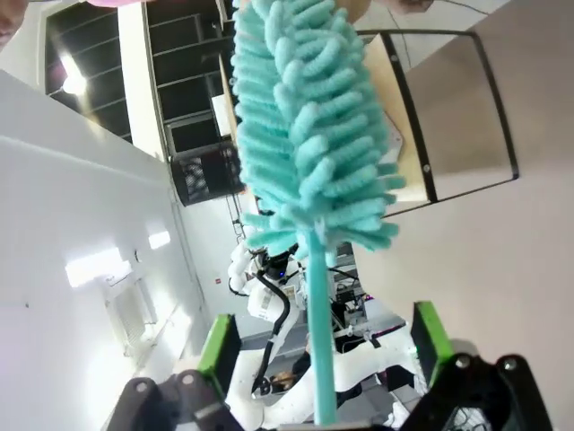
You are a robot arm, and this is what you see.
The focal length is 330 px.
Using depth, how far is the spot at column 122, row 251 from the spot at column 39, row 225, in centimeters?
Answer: About 132.3 cm apart.
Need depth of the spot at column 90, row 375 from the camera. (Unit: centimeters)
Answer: I'd estimate 182.9 cm.
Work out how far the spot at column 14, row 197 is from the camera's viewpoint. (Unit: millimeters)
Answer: Somewhere near 1498 mm.
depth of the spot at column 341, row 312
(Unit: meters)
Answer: It's 2.566 m away.
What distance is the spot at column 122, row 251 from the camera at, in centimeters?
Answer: Depth: 303.6 cm.
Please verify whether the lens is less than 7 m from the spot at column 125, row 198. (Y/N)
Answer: Y
